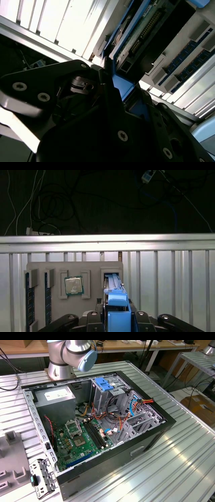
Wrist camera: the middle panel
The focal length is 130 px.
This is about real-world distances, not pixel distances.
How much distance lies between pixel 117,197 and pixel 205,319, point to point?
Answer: Approx. 103.3 cm.
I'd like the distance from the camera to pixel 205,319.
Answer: Approx. 30.0 cm.
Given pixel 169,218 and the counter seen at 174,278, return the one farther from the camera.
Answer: Pixel 169,218.
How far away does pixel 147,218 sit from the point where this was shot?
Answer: Approx. 113.1 cm.
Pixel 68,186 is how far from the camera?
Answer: Approx. 111.3 cm.
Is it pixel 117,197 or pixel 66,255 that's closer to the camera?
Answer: Pixel 66,255.
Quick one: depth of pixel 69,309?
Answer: Approx. 28.4 cm.
